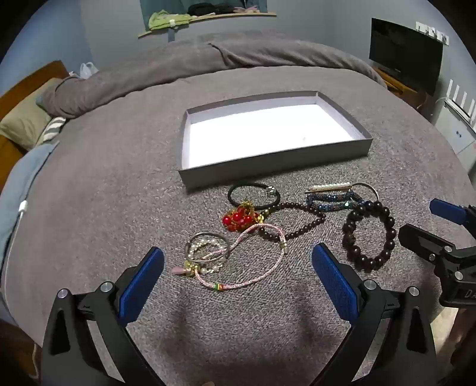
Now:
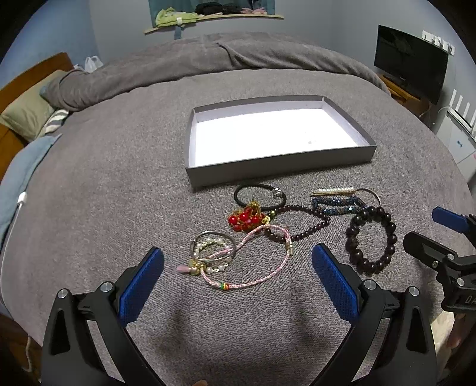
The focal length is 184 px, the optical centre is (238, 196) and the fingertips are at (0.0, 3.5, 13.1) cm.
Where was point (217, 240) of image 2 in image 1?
[211, 241]
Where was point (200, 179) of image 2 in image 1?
[193, 180]
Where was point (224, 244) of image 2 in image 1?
[218, 244]
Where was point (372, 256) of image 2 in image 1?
[370, 252]
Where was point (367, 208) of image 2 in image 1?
[364, 203]
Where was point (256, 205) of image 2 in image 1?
[249, 205]
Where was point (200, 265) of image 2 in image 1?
[195, 266]
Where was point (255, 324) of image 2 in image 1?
[251, 324]
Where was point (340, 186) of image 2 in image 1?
[336, 182]
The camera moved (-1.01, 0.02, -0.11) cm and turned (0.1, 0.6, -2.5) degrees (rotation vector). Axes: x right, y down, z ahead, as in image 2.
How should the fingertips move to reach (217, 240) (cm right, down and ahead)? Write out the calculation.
Match in image 1: (211, 241)
Lens distortion: small
Corrected for the turn = (211, 241) rotated by (-0.1, -0.6, 2.5) degrees = (207, 240)
Shift in x = 207 − 217 = -10 px
Pixels from centre = 207 − 238 = -31 px
Depth = (focal length × move right − pixels from centre × move ahead) ÷ shift = (184 × (-1.01) − (-31) × (-0.11)) ÷ (-10) = (-185.84 − 3.41) ÷ (-10) = -189.25 ÷ (-10) = 18.9 cm
Right of the camera ≈ -2.2 cm
Down from the camera ≈ 4.7 cm
Offset = (right, down, depth) − fingertips = (-2.2, 4.7, 18.9) − (0.0, 3.5, 13.1) = (-2.2, 1.2, 5.8) cm
Would the fingertips close on that exact spot? no
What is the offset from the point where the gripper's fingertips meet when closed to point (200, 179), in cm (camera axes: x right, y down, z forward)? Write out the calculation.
Match in image 1: (193, 180)
Lens distortion: small
Corrected for the turn = (193, 180) rotated by (-0.1, -0.6, 2.5) degrees = (192, 178)
Shift in x = 192 − 200 = -8 px, too small to triangulate
Estimated depth ≈ 22.6 cm
Right of the camera = (x − centre x) × depth ÷ focal length = (200 − 238) × 22.6 ÷ 184 = -4.7 cm
Down from the camera = (y − centre y) × depth ÷ focal length = (179 − 196) × 22.6 ÷ 184 = -2.1 cm
Offset = (right, down, depth) − fingertips = (-4.7, -2.1, 22.6) − (0.0, 3.5, 13.1) = (-4.7, -5.6, 9.5) cm
Would the fingertips close on that exact spot? no
